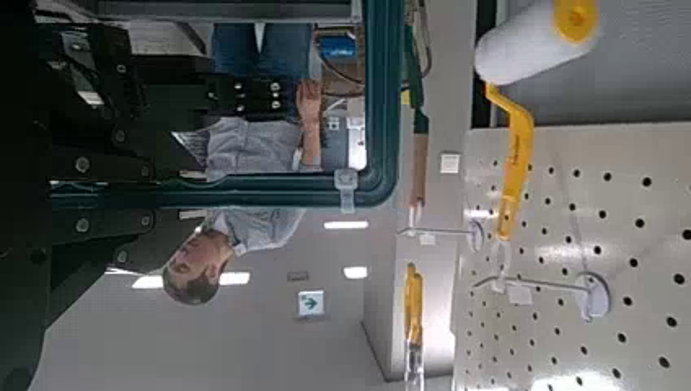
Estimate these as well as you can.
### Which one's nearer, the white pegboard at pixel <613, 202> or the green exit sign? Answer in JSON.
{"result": "white pegboard"}

